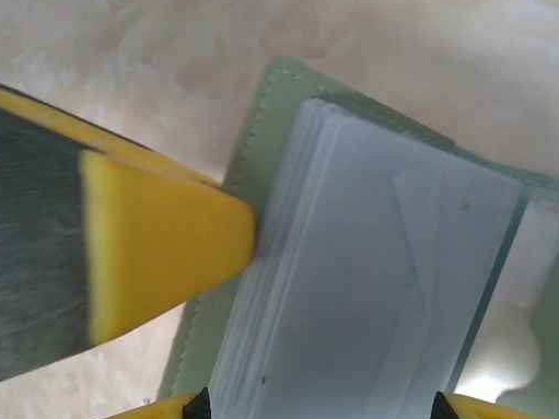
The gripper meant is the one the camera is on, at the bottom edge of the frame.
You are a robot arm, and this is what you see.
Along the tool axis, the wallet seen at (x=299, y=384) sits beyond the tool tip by 14 millimeters.
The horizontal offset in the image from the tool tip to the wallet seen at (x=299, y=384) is 5 millimeters left.
